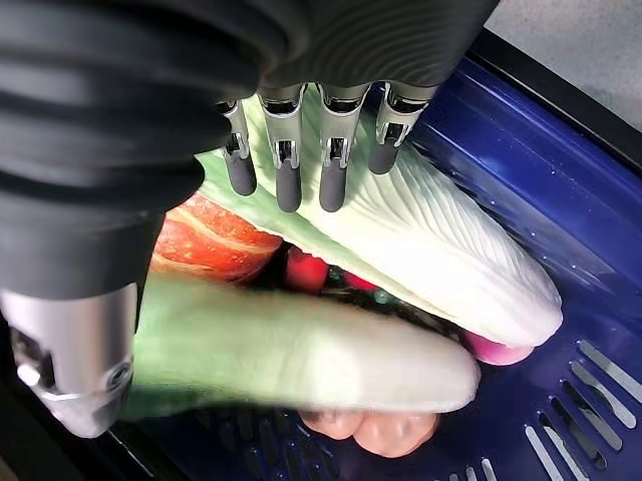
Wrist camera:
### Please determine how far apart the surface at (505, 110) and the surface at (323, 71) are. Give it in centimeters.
11.5 cm

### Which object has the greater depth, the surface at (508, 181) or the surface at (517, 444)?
The surface at (517, 444)

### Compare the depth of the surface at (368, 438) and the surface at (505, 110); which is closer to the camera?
The surface at (505, 110)

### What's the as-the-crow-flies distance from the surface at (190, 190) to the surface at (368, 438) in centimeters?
32.2 cm

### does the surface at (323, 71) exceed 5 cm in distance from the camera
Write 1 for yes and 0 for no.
1

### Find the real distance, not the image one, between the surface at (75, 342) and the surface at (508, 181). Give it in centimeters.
19.1 cm

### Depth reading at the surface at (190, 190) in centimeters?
6.3 cm

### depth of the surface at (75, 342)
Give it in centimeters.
6.9 cm

